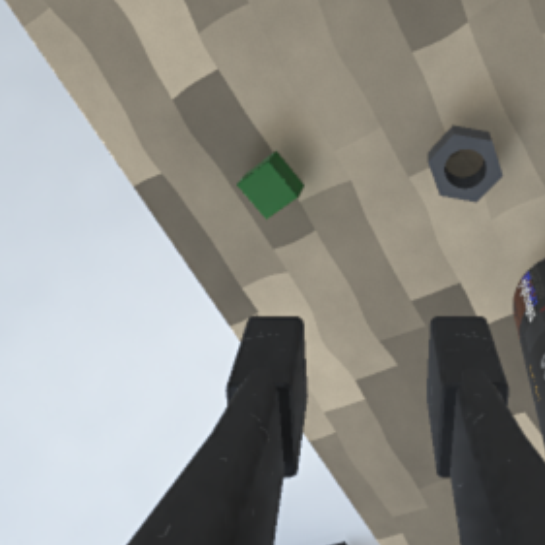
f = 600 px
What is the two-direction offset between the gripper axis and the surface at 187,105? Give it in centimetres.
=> The offset is 9.3 cm to the left and 0.0 cm up.
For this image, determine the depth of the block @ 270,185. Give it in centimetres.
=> The camera is 30.6 cm from the block @ 270,185.
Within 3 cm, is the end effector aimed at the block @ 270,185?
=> no
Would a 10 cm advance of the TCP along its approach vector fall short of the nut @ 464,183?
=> yes
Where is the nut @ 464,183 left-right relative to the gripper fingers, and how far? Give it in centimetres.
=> Best guess: 5.0 cm to the right.
